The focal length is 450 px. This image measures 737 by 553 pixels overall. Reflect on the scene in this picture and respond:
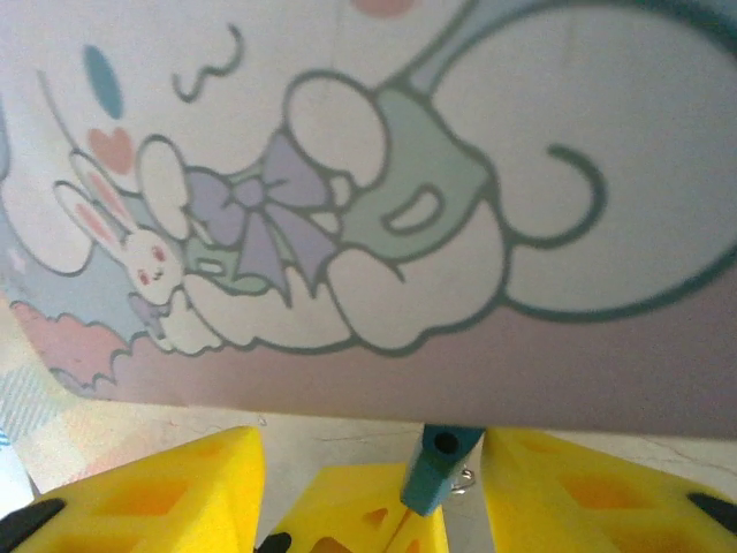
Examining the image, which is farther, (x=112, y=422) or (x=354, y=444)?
(x=112, y=422)

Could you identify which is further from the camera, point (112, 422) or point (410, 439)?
point (112, 422)

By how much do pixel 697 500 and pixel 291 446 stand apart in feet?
0.546

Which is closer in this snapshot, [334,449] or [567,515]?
[567,515]

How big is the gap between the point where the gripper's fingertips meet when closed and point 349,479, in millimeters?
39

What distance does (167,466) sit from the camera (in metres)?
0.073

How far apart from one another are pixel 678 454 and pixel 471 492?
0.217 ft

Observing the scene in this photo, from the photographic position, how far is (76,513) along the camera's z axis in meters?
0.061

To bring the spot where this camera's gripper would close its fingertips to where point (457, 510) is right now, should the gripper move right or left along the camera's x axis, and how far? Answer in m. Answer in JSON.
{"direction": "right", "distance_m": 0.032}

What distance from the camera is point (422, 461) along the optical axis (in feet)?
0.300

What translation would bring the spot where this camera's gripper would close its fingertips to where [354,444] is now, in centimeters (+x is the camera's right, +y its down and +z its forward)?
(-0.5, 3.0, 8.4)

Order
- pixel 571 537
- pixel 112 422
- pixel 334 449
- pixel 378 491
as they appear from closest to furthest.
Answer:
1. pixel 571 537
2. pixel 378 491
3. pixel 334 449
4. pixel 112 422

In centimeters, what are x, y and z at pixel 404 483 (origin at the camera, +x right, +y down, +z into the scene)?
(1.0, 4.8, 10.6)

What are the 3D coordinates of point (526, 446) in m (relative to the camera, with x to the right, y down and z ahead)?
(0.029, 0.029, 0.079)

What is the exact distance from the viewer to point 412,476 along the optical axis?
0.319 ft

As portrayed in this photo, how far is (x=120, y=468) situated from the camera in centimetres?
7.2

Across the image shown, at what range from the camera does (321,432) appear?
185mm

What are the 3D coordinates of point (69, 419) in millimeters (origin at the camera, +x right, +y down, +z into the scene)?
(-245, 118, 374)

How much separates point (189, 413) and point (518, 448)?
21.2 cm

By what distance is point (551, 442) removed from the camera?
79 mm

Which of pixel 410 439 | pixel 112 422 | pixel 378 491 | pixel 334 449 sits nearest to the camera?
pixel 378 491

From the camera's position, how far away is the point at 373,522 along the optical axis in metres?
0.111

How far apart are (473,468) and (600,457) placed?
0.081 m

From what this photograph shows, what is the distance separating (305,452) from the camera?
7.77 inches

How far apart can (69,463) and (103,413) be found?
0.167m

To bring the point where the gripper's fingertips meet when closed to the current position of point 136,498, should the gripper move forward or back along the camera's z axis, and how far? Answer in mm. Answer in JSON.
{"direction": "back", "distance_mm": 22}
